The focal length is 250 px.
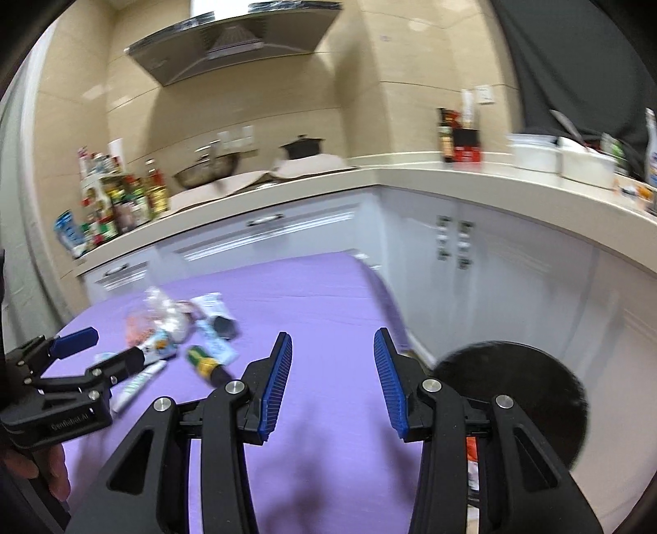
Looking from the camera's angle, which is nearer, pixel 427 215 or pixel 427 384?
pixel 427 384

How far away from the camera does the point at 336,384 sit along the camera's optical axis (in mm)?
200

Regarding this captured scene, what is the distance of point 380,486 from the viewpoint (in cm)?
11.4

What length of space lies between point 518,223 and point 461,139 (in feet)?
2.265

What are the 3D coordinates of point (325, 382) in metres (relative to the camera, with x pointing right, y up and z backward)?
(-0.006, -0.091, -0.204)

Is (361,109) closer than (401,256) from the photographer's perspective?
No

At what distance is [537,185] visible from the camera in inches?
11.10

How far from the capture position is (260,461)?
0.139m

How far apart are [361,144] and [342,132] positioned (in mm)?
247

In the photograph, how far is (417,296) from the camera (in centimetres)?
84.0

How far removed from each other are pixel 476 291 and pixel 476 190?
24.8 centimetres

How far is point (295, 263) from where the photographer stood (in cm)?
46.2

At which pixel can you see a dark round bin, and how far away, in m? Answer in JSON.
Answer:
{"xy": [522, 394], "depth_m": 0.306}

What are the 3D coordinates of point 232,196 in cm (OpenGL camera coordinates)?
(-31.6, 25.2, -73.1)

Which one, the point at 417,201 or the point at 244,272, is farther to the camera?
the point at 417,201

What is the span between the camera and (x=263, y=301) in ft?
1.139

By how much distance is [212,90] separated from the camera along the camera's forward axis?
96.9cm

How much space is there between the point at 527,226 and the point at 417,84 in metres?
0.855
